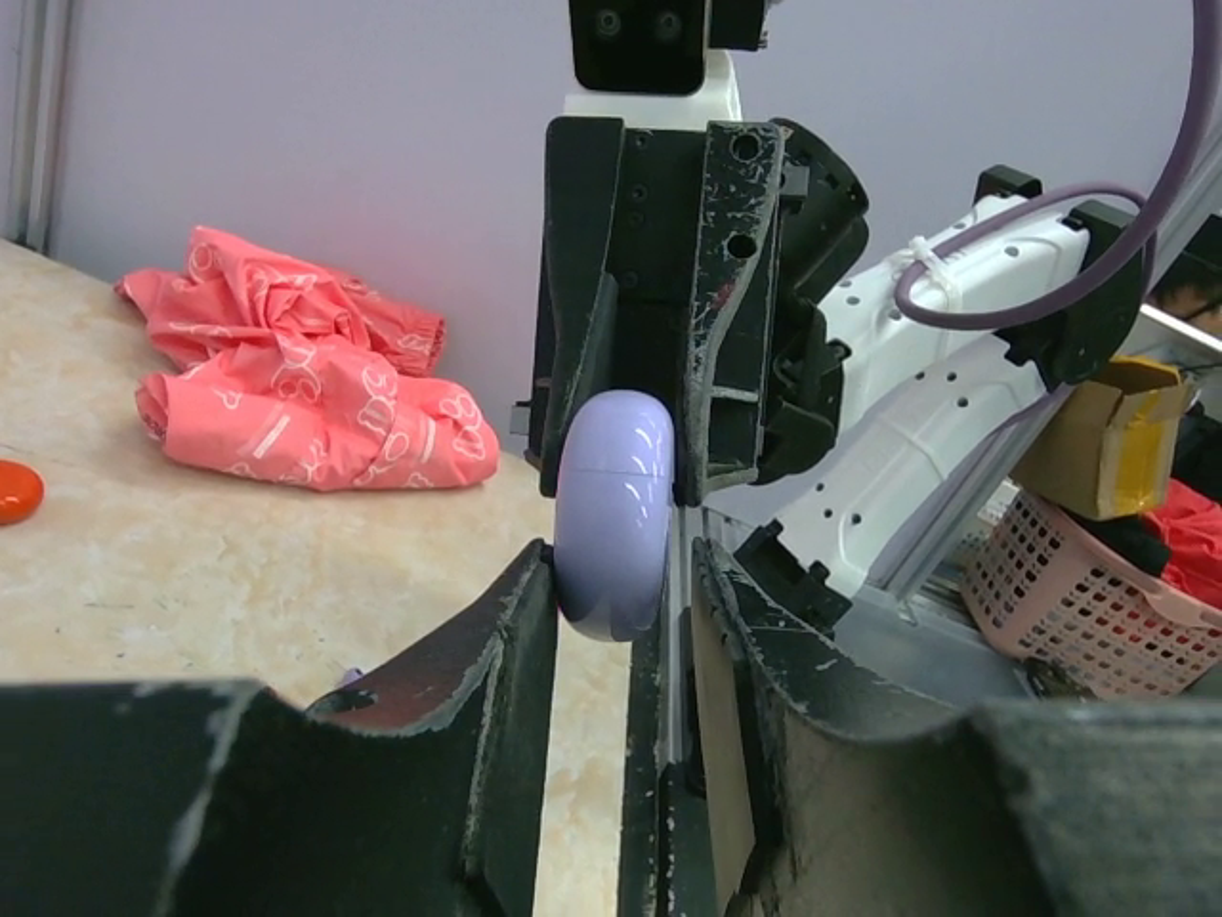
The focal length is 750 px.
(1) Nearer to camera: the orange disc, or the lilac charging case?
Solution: The lilac charging case.
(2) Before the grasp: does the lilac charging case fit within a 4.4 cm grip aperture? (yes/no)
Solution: Yes.
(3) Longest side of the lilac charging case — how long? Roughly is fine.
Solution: 4 cm.
